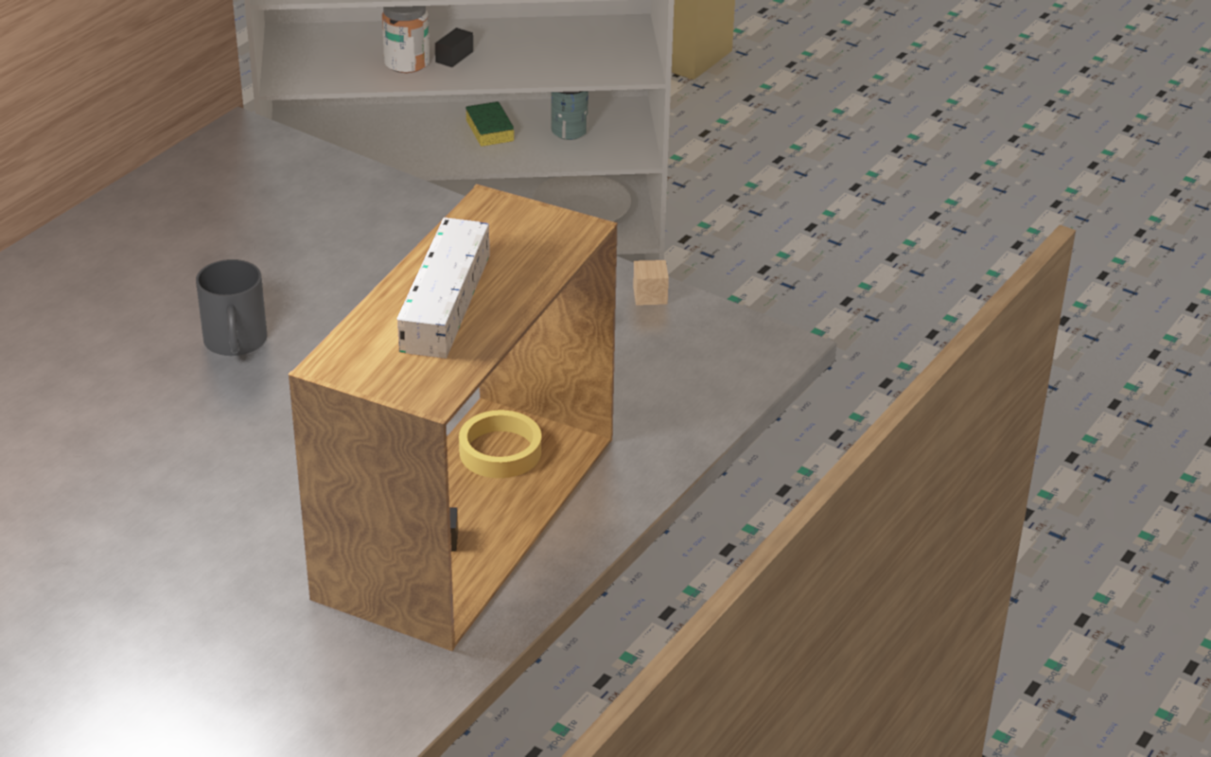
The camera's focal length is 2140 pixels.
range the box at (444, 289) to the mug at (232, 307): 0.5 m
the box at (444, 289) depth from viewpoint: 2.1 m
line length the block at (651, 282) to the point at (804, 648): 0.7 m
